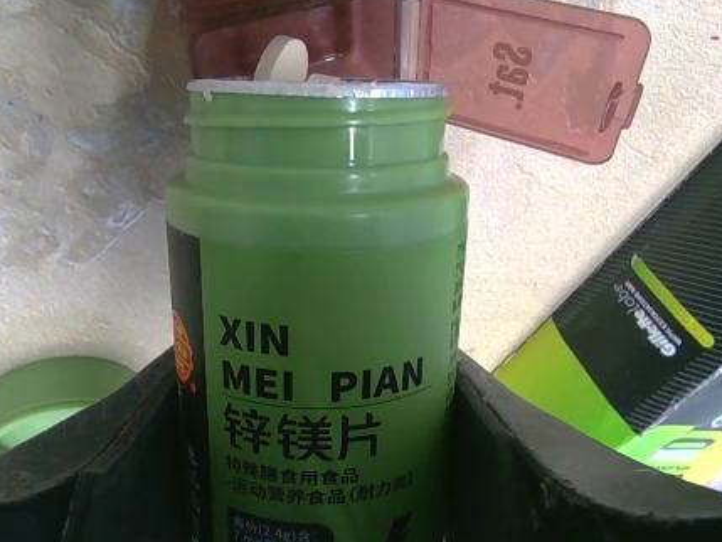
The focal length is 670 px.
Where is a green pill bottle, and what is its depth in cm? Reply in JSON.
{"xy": [318, 362], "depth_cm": 9.0}
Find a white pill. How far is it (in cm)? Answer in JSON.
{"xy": [285, 58], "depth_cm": 10.7}
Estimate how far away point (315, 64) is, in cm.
11.6
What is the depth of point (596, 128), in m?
0.113
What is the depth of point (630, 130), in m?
0.189
